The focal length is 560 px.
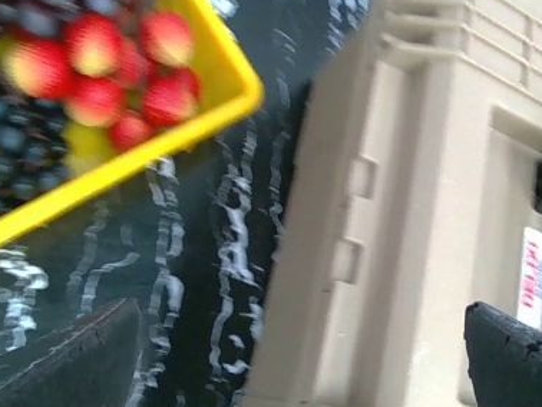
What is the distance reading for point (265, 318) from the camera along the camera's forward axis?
442mm

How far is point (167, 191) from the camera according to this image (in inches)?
17.96

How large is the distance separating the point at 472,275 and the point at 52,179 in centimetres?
28.1

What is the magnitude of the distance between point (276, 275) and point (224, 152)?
114 millimetres

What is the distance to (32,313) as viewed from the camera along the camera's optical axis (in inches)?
15.59

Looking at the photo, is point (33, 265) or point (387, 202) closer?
point (387, 202)

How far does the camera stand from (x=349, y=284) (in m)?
0.281

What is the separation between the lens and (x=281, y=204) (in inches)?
19.43

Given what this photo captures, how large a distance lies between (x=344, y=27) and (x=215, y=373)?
35.9cm

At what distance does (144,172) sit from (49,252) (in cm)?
9.4

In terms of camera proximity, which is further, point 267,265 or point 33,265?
point 267,265

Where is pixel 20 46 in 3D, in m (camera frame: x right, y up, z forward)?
(-0.158, 0.099, 0.370)

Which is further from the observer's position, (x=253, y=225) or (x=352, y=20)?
(x=352, y=20)

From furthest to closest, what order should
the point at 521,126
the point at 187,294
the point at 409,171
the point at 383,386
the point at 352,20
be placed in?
the point at 352,20 → the point at 187,294 → the point at 521,126 → the point at 409,171 → the point at 383,386

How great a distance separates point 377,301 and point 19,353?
0.200 metres

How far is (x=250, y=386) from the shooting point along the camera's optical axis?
416 mm

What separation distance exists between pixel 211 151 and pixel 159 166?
4.7cm

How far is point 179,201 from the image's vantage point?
0.458 m

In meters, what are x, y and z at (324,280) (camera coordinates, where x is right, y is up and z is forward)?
(0.028, -0.040, 0.290)

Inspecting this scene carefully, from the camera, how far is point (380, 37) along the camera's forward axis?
33.4 cm

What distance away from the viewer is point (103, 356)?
0.126 meters

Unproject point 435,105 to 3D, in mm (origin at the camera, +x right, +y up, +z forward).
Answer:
(89, 53, 302)

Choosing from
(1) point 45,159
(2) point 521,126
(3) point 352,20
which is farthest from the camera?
(3) point 352,20
